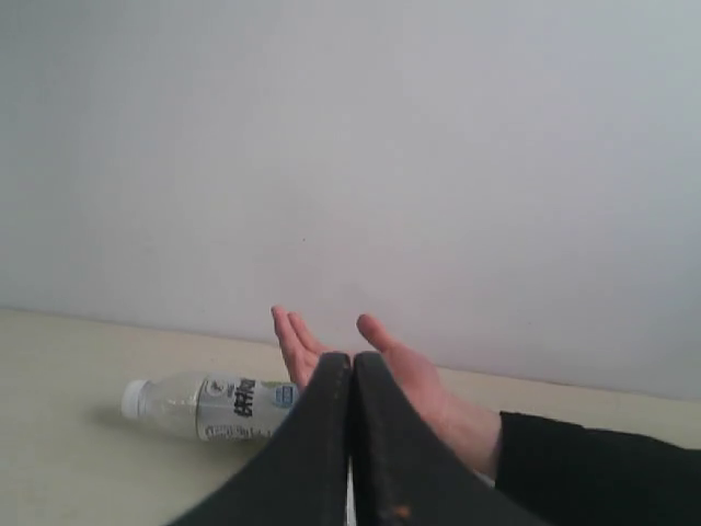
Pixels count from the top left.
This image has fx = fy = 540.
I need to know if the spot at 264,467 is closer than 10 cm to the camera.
yes
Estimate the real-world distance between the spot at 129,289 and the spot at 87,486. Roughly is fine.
36 cm
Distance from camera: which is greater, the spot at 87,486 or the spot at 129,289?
the spot at 129,289
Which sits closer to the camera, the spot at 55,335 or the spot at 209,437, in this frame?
the spot at 209,437
